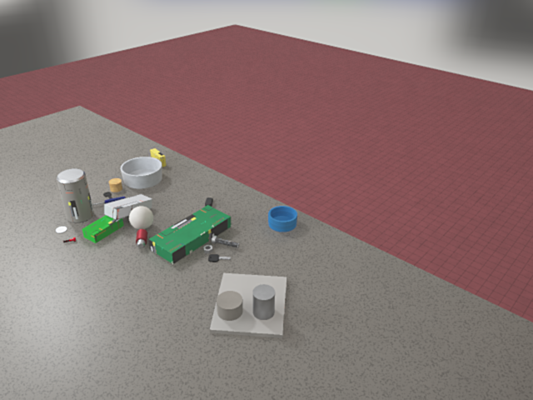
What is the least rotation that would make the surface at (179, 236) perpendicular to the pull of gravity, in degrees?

0°

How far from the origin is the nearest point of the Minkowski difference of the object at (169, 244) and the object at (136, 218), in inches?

2 inches

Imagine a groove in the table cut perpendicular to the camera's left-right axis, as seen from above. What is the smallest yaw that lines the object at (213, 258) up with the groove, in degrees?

89°

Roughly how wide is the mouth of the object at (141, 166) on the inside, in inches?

4 inches

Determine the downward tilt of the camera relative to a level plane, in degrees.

32°

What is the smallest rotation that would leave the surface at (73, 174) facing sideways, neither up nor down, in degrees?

89°

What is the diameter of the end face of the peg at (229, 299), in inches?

2 inches

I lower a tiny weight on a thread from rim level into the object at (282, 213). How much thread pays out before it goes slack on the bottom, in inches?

1 inch

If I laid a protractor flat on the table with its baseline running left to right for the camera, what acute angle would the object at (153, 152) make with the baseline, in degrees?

52°

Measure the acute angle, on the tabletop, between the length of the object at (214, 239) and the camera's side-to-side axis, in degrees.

22°

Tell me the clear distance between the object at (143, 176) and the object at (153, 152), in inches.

1 inch

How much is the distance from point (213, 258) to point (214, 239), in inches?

2 inches

